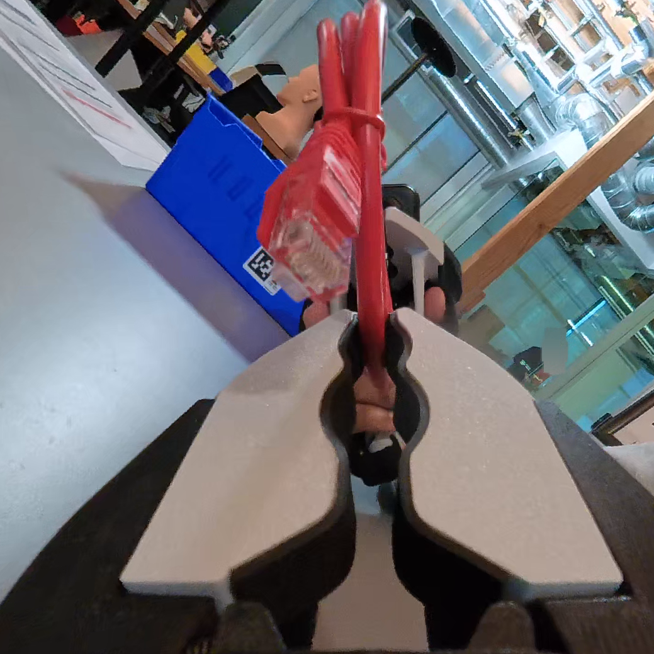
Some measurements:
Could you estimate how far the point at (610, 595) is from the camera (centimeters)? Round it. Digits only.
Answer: 6
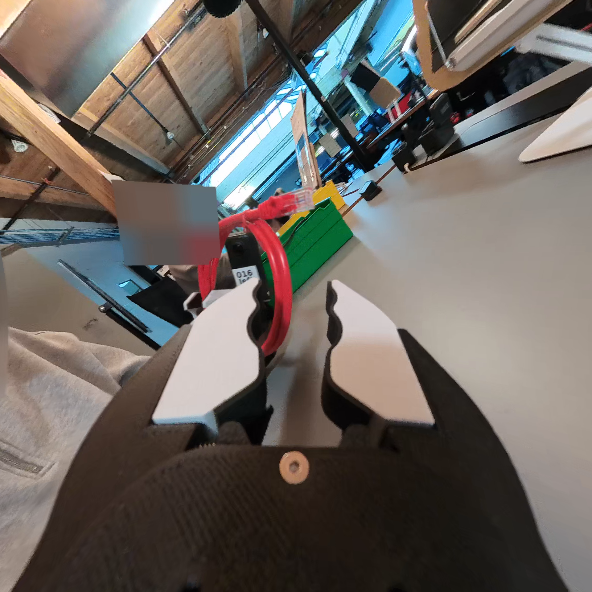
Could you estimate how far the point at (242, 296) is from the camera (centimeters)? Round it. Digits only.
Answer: 11
